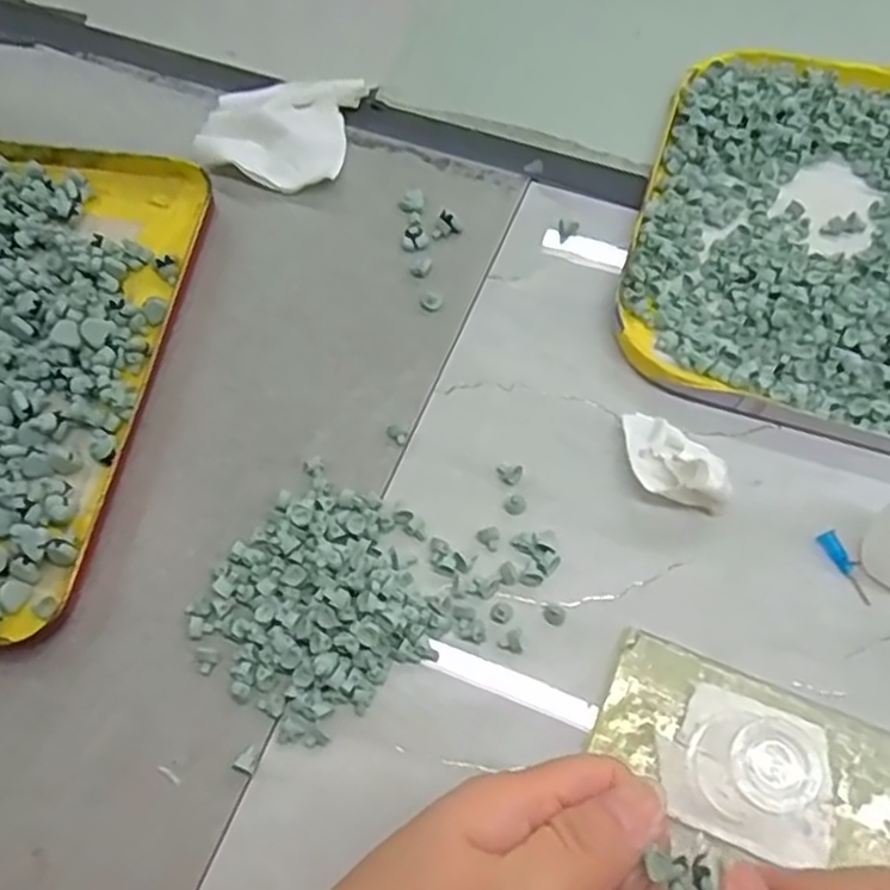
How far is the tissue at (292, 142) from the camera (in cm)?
41.2
